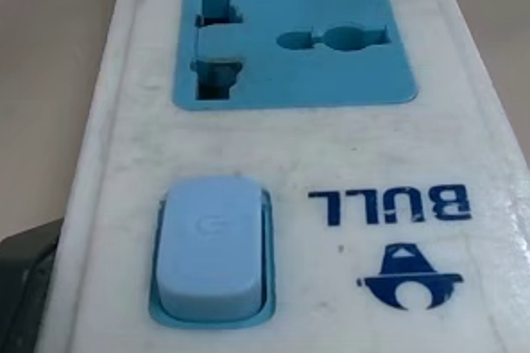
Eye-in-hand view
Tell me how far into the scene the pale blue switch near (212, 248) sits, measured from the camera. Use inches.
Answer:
Depth: 2.8 inches.
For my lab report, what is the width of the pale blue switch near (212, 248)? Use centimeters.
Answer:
1.1 centimeters, roughly.
